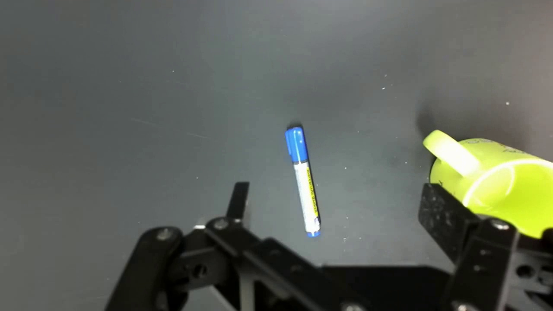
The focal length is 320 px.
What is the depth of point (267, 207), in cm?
39.2
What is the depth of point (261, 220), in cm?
39.7
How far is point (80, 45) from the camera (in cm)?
38.2
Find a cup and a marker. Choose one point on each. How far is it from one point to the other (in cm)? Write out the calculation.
Cup: at (467, 165), depth ≈ 26.3 cm
Marker: at (294, 133), depth ≈ 34.8 cm
Offset in the image plane ≈ 14.3 cm
Depth offset = 34.8 - 26.3 = 8.5 cm
Distance = √(offset in the image plane² + depth offset²) = √(14.3² + 8.5²) = 16.6 cm
